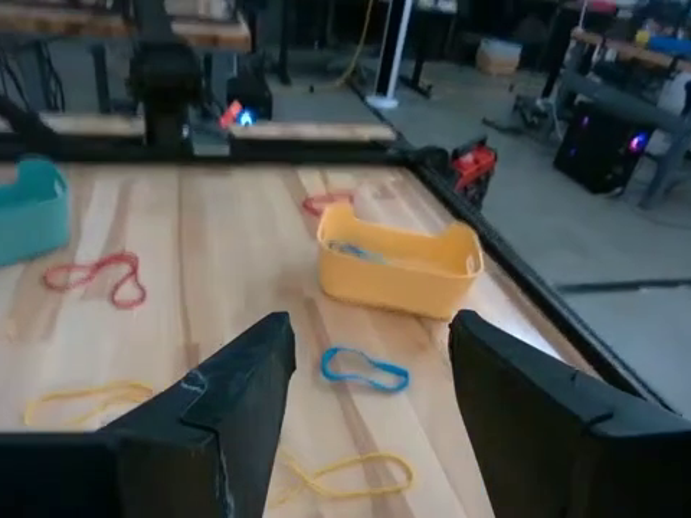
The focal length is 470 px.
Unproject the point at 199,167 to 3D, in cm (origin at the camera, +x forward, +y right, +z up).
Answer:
(65.3, -20.6, 12.9)

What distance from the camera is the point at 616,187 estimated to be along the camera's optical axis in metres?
3.192

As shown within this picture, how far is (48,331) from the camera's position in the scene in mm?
366

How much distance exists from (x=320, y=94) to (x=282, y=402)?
4.339m

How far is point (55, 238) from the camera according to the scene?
0.440 metres

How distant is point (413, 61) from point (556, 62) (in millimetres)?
1484

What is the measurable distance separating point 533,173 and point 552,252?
113.1 centimetres

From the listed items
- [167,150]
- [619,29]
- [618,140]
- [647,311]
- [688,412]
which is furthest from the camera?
[619,29]

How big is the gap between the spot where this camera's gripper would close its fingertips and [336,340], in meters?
0.303

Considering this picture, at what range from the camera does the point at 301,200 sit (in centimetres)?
61.5

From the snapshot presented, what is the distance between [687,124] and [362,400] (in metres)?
3.351

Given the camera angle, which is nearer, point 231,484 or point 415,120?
point 231,484

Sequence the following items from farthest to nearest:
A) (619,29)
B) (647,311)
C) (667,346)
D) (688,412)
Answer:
(619,29)
(647,311)
(667,346)
(688,412)

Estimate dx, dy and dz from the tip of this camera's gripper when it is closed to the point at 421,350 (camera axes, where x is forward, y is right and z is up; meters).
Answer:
(0.304, 0.058, -0.063)

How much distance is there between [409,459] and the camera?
322 millimetres

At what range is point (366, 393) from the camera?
14.33 inches

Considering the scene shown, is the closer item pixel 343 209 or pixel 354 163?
pixel 343 209

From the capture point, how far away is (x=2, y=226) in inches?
15.68

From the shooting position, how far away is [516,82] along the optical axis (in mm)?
5392

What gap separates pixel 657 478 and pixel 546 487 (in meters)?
0.023

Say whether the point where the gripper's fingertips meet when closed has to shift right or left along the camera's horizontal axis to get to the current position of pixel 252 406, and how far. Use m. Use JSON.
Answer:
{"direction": "left", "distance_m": 0.022}

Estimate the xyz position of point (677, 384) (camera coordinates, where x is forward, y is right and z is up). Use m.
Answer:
(1.726, 1.212, -0.461)

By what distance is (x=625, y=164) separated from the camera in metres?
3.085

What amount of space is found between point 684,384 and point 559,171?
81.84 inches

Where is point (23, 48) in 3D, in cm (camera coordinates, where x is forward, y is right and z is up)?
(141.9, -100.6, 65.9)

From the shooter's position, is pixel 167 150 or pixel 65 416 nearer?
pixel 65 416

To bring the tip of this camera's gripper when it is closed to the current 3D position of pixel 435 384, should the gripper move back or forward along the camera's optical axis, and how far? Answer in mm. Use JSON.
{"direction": "forward", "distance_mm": 272}
